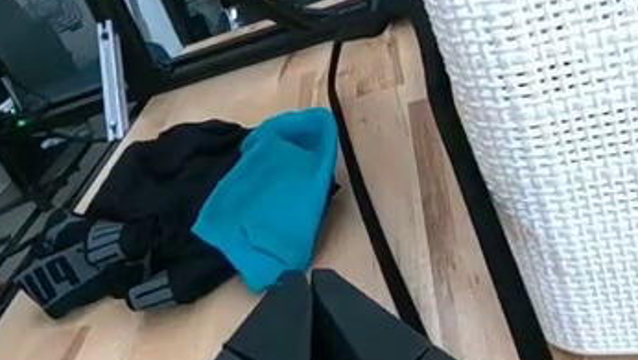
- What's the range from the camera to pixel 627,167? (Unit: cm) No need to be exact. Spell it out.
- nineteen centimetres
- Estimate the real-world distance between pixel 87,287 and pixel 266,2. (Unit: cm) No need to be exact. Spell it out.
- forty-two centimetres
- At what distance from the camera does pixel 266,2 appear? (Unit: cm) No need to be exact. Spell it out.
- sixty-nine centimetres
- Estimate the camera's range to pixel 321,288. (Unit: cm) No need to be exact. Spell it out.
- nine centimetres
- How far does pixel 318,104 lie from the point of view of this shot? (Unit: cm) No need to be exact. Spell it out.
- fifty-six centimetres
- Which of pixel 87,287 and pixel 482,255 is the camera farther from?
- pixel 87,287
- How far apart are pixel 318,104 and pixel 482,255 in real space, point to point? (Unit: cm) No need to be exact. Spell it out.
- twenty-seven centimetres
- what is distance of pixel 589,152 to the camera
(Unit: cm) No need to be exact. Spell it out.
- nineteen centimetres
